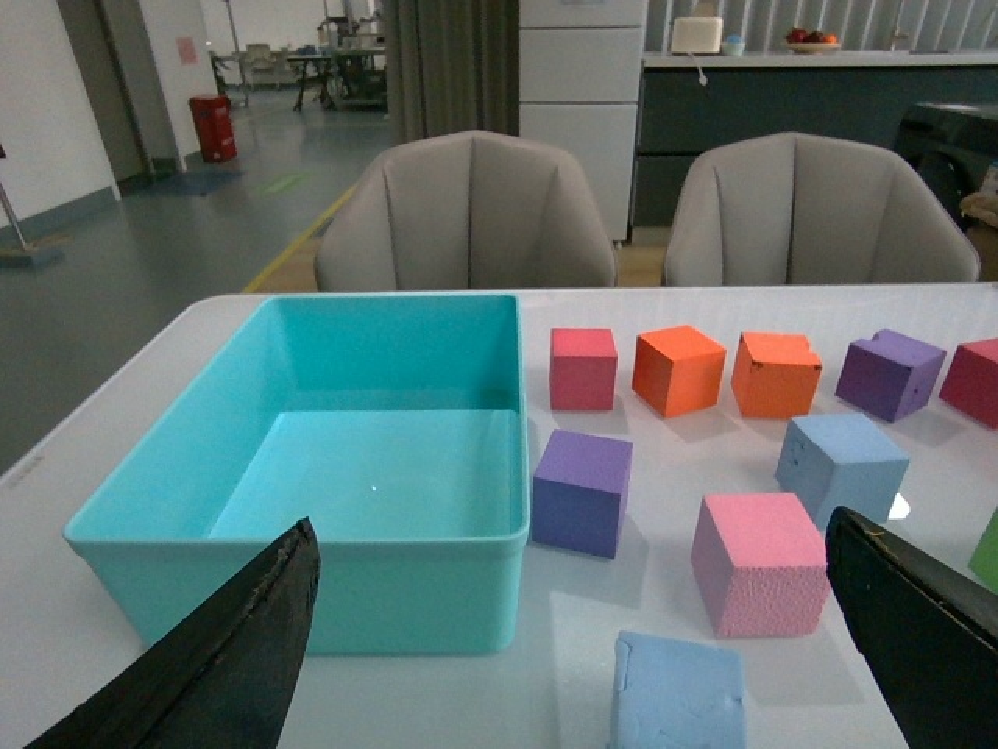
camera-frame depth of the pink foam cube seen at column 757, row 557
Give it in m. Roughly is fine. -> 0.34 m
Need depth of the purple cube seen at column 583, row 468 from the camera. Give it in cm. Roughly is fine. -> 41 cm
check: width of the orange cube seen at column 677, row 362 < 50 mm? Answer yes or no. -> no
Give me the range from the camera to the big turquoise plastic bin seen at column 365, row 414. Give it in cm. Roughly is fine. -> 59 cm
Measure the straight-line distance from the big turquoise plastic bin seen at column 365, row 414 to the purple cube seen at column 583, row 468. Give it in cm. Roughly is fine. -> 25 cm
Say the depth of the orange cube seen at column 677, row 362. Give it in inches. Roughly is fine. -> 21 in
